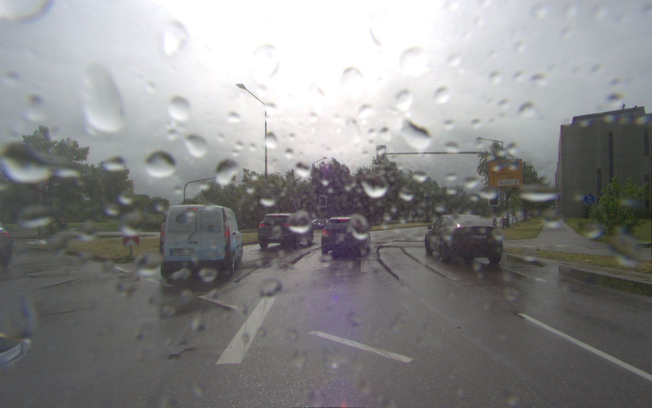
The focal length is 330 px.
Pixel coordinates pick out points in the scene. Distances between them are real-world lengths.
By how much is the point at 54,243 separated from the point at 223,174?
17.6m

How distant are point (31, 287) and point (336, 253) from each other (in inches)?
390

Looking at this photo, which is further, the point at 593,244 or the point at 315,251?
the point at 593,244

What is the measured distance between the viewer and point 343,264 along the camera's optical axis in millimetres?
10941

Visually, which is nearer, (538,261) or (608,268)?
(608,268)

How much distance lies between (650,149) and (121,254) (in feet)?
347

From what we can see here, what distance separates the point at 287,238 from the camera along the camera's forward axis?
612 inches

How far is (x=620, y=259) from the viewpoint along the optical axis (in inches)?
485

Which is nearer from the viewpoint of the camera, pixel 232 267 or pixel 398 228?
pixel 232 267

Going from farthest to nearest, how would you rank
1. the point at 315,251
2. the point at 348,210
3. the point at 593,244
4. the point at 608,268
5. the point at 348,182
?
the point at 348,210
the point at 348,182
the point at 593,244
the point at 315,251
the point at 608,268

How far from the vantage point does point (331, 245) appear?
12895 mm

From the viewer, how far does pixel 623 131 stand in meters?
79.6

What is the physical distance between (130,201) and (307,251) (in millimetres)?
58178

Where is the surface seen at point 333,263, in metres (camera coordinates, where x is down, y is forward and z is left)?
(1.71, 11.19, -0.23)

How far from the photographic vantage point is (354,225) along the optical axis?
14.3 m

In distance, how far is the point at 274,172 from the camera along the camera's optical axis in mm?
50970

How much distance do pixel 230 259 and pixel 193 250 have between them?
88 cm

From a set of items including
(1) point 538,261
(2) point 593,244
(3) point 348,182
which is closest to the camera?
(1) point 538,261

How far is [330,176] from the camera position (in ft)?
176

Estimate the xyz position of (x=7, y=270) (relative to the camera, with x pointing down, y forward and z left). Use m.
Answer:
(1.68, 9.70, 9.26)

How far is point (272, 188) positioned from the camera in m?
46.2

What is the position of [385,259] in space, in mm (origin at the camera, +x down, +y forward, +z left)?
(1730, 12184, -2168)

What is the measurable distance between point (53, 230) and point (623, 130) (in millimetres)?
110305
